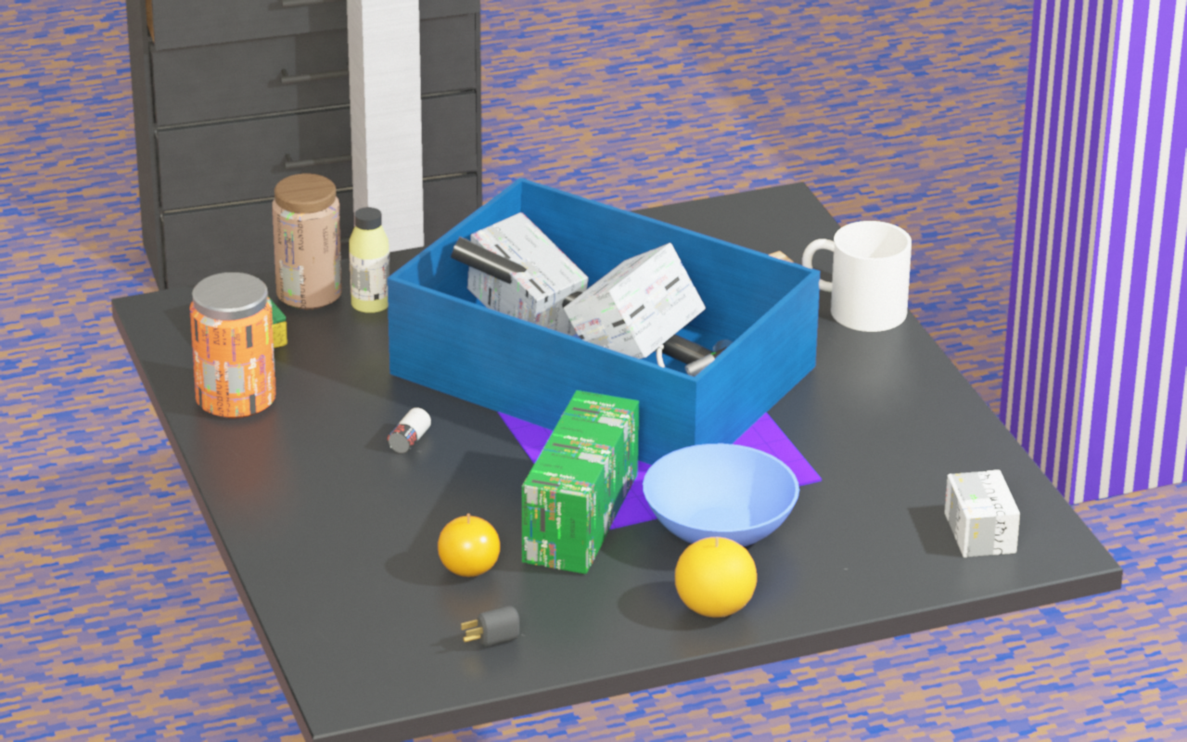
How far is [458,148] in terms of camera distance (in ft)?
17.79

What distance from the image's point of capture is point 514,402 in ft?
12.11

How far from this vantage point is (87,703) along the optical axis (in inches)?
179.27

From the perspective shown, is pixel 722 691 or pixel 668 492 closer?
pixel 668 492

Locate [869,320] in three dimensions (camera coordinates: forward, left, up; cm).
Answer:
(385.0, -30.4, 5.6)

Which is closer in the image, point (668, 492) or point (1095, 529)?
point (668, 492)

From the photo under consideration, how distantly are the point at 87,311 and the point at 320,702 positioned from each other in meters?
2.19

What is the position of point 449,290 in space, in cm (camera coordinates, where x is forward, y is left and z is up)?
(381.8, 15.7, 8.8)

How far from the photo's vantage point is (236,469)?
11.865 feet

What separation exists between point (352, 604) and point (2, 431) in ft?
5.88

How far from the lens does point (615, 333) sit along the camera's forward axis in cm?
360.9

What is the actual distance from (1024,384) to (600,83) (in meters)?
1.28

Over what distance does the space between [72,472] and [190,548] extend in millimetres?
264

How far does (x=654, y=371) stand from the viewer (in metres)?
3.56

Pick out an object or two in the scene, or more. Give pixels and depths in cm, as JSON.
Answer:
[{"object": "box", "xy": [981, 513], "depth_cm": 347.5}]

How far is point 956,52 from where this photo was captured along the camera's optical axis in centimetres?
614.1

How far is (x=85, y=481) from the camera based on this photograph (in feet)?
16.36

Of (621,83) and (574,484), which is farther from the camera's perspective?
(621,83)
